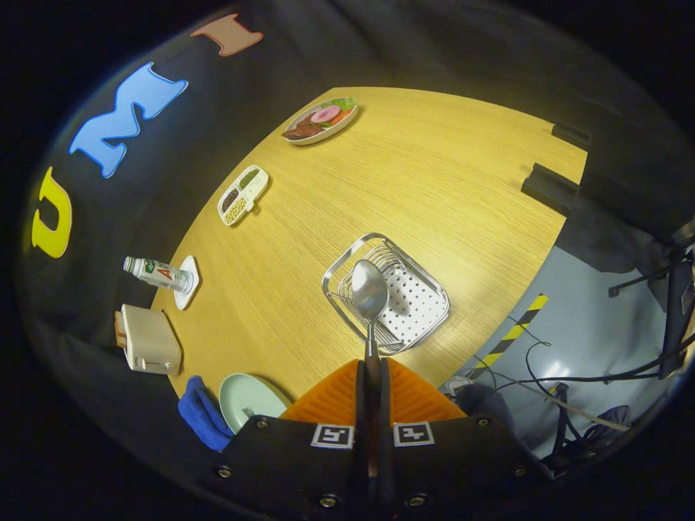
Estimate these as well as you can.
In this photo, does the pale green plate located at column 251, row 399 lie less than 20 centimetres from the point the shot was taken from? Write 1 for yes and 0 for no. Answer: 0
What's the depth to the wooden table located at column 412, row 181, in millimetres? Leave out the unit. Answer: 335
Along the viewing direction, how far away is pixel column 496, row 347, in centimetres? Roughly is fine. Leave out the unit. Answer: 84
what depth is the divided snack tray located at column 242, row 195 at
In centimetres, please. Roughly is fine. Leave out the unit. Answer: 54
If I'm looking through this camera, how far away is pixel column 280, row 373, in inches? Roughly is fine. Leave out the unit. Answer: 12
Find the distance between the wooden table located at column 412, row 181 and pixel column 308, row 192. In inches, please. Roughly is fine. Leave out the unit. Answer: 8
